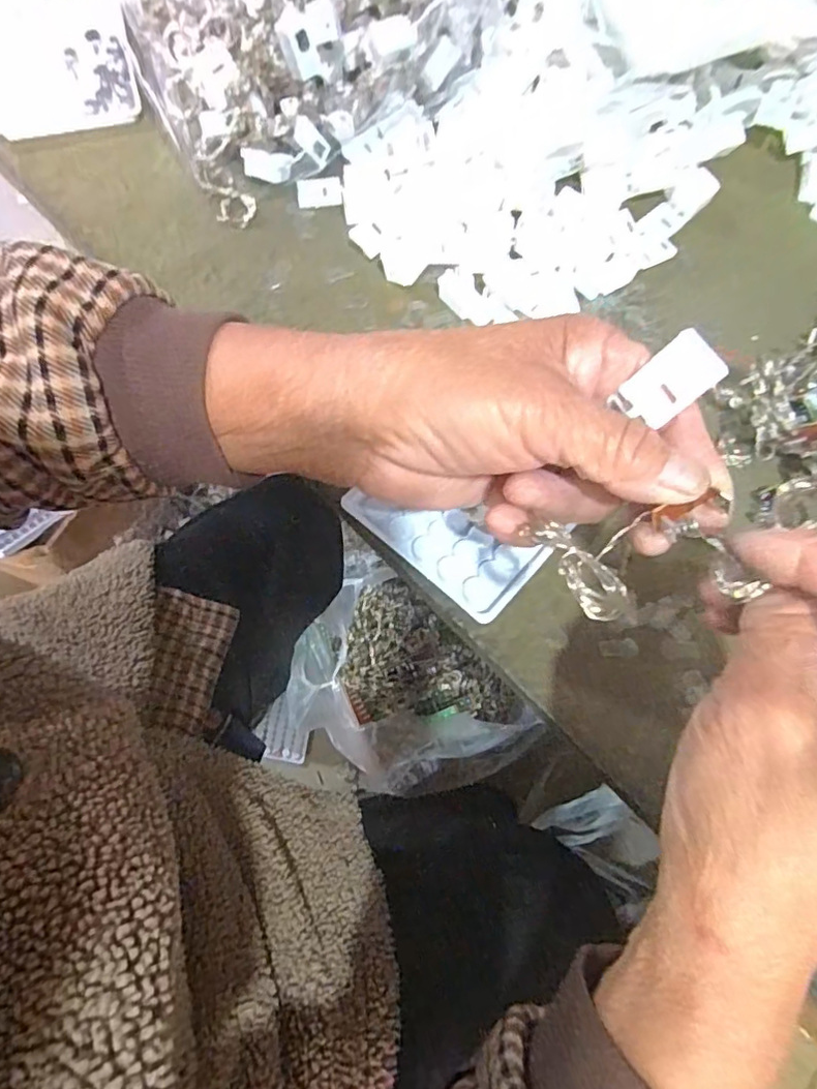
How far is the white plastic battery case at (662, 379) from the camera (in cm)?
19.7
